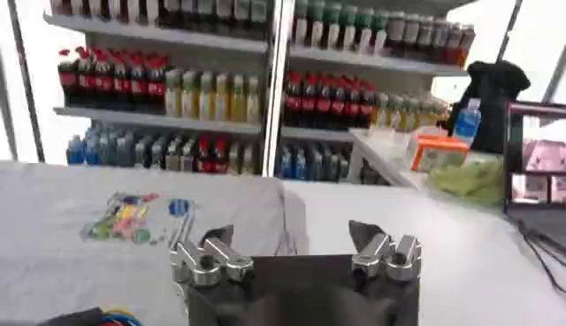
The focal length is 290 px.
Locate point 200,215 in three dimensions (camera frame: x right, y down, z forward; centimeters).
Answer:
(-14.2, 7.8, 48.1)

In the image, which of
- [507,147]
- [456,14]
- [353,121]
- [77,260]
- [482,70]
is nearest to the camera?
[77,260]

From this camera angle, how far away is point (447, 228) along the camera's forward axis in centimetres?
54.2

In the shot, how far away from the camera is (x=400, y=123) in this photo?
142.7cm

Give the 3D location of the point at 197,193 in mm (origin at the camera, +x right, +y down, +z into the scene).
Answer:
(-166, 47, 547)

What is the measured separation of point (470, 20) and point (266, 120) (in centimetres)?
143.3

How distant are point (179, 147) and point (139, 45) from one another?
563 mm

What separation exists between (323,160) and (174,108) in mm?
735

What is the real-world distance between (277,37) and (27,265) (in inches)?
40.06

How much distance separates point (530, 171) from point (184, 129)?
143.5 cm

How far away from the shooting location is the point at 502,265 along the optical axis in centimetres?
45.5

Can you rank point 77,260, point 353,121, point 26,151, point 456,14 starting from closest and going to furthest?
1. point 77,260
2. point 353,121
3. point 456,14
4. point 26,151

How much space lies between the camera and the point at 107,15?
1196 mm

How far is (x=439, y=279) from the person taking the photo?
1.330ft

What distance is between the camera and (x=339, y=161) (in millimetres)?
1466

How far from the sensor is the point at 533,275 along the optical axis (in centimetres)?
44.0

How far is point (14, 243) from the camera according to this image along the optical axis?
14.52 inches

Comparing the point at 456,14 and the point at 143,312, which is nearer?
the point at 143,312

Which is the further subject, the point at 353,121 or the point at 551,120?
the point at 353,121

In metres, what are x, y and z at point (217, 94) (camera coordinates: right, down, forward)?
(-0.310, -0.329, 1.304)

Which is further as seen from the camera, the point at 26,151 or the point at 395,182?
the point at 26,151

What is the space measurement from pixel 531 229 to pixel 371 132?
655mm

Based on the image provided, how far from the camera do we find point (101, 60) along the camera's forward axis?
123.9 centimetres
